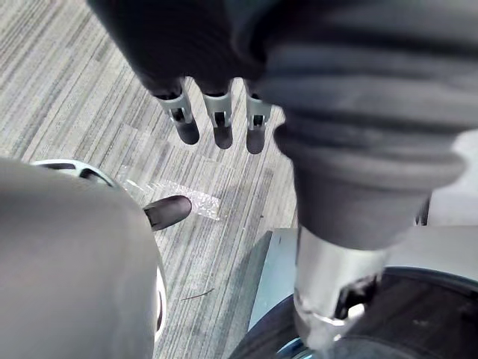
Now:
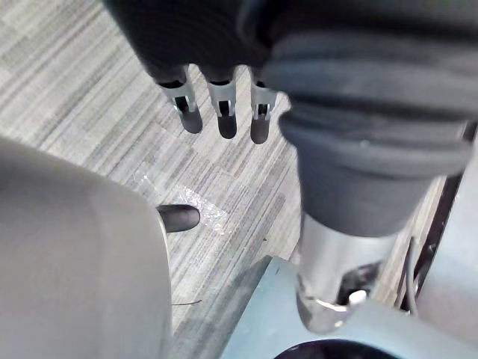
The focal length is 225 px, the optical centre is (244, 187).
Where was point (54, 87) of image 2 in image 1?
[15, 109]
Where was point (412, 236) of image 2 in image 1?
hidden
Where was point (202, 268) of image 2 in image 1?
[206, 257]
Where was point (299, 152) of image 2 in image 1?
on the gripper
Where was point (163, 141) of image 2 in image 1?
[138, 141]
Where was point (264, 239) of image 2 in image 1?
[261, 216]
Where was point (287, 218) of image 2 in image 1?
[278, 191]
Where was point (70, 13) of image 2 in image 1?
[16, 34]
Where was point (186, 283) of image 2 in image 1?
[194, 275]
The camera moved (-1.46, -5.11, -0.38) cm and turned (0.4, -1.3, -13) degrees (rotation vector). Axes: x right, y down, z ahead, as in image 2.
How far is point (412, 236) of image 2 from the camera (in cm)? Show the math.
Match in image 1: hidden, so can't triangulate
Depth ≈ 83.1 cm
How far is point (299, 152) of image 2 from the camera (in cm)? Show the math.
Match in image 1: it moves with the camera, so can't triangulate
Depth ≈ 5.9 cm
